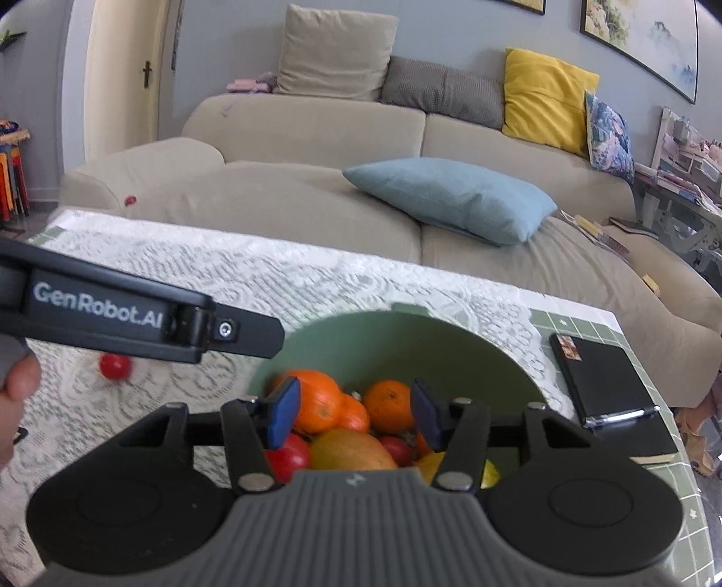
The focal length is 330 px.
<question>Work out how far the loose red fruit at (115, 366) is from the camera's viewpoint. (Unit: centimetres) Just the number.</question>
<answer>25.0</answer>
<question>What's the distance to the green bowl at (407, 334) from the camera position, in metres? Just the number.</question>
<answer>0.271</answer>
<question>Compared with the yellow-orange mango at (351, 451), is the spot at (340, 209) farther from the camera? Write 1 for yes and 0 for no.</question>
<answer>1</answer>
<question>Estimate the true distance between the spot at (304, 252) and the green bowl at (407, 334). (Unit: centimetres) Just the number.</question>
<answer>30.8</answer>
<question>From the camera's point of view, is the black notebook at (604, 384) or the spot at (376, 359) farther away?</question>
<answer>black notebook at (604, 384)</answer>
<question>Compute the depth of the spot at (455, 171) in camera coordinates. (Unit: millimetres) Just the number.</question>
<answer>705</answer>
